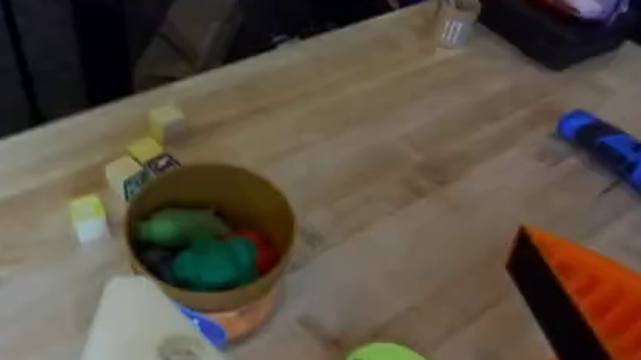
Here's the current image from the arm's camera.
> Of the two, the point at column 449, row 290 and the point at column 532, row 128, which is closest to the camera? Tell me briefly.
The point at column 449, row 290, it seems.
> What distance is there between the point at column 91, row 282 and the point at column 473, row 44? Tell me briefly.
I get 67.0 cm.
> Could you figure out which of the point at column 91, row 282 and the point at column 424, row 265 is farther away? Tell me briefly.
The point at column 424, row 265 is the more distant one.
> Say the depth of the point at column 133, row 175. Tell me briefly.
Maybe 57.1 cm.
